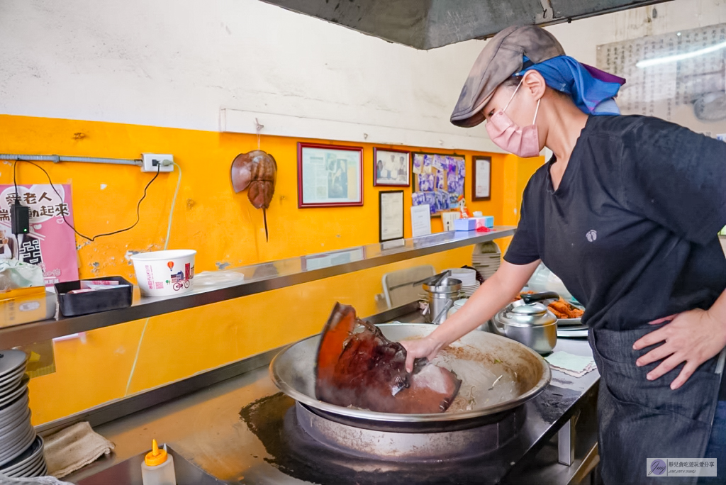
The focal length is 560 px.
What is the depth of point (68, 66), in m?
1.955
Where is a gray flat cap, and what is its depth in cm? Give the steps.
Position in the image: (502, 67)
Endpoints: (451, 118), (542, 28)
Size in the image = √((542 - 451)² + (118 - 28)²) = 128 px
Actual size ≈ 26.0 cm
Depth = focal length × actual size / size in the image = 560 × 26.0 / 128 = 113.8 cm
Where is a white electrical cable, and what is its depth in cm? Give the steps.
Position in the image: (164, 247)
Endpoints: (127, 393), (180, 167)
Size in the image = √((180 - 127)² + (393 - 167)²) = 232 px
Actual size ≈ 94.2 cm
Depth = focal length × actual size / size in the image = 560 × 94.2 / 232 = 227.4 cm
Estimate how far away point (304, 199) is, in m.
2.818
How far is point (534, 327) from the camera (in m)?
1.601
